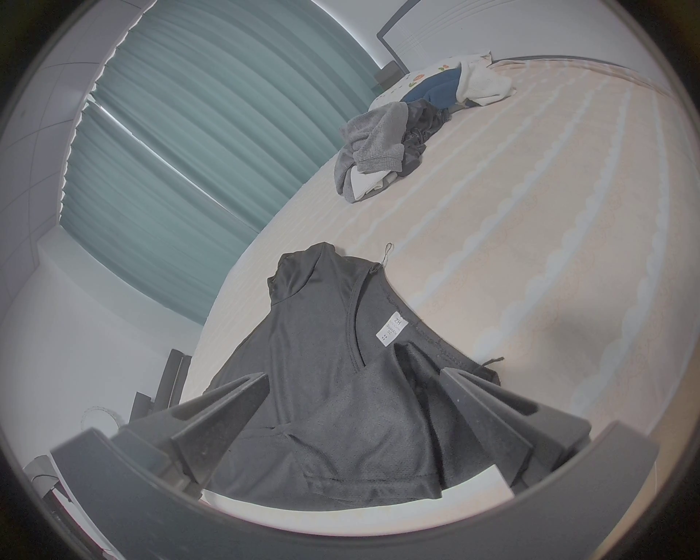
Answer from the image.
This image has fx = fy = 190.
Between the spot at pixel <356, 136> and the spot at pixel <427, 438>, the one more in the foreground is the spot at pixel <427, 438>.
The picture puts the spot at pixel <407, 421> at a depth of 12.0 cm.
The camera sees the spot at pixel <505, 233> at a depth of 14.6 cm.
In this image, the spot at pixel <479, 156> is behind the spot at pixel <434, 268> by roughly 3.0 cm.
